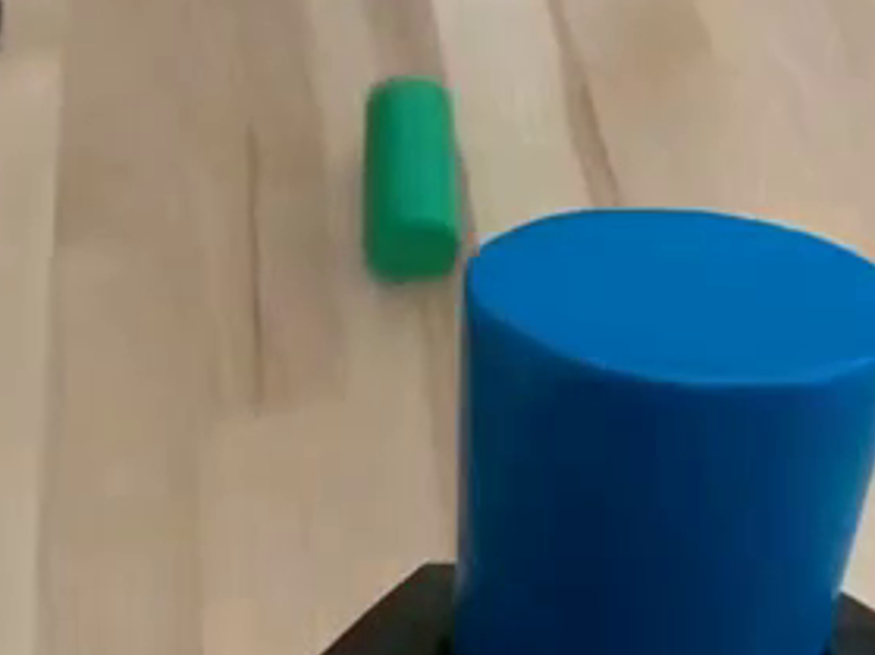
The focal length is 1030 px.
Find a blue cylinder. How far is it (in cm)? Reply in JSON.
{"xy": [682, 336], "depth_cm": 6.5}
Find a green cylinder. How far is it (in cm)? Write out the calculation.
Location: (412, 120)
Opposite edges: (365, 180), (456, 180)
Span in pixels = 456 - 365 = 91 px
Physical span ≈ 2.8 cm
Depth = focal length × physical span / span in pixels = 1030 × 2.8 / 91 = 31.7 cm
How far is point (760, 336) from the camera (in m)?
0.066
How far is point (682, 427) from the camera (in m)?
0.062
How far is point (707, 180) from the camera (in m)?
0.335
